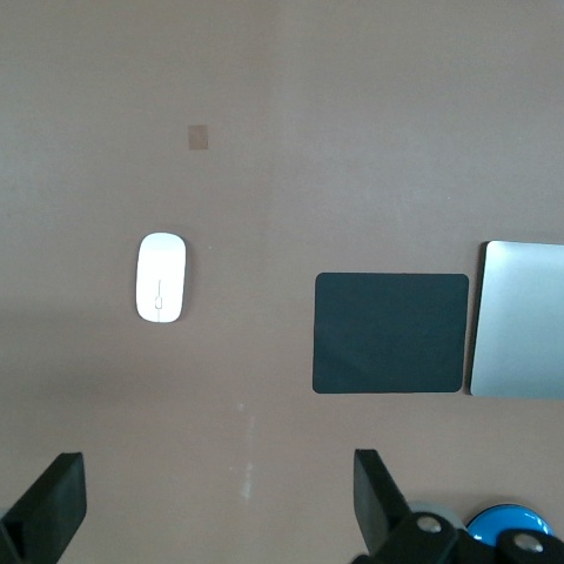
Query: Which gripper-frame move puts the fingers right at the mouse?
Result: 0.101 metres to the left, then 0.058 metres up, then 0.411 metres forward.
